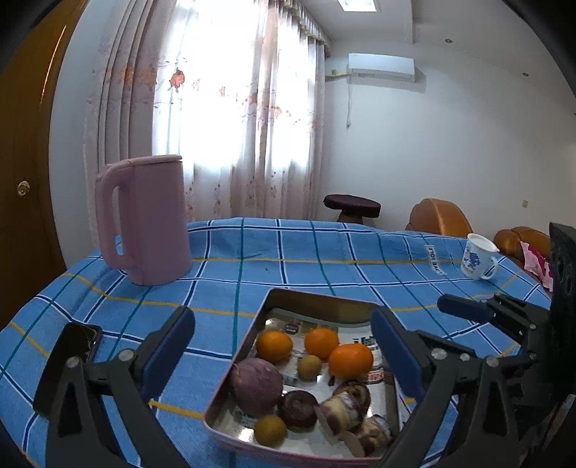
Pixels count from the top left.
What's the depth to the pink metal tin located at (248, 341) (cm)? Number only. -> 20.8
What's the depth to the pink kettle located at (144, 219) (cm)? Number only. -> 29.4
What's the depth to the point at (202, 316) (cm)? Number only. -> 27.5
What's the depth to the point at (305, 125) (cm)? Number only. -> 200.6
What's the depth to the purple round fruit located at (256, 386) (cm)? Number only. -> 14.6
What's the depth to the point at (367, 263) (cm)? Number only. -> 44.7
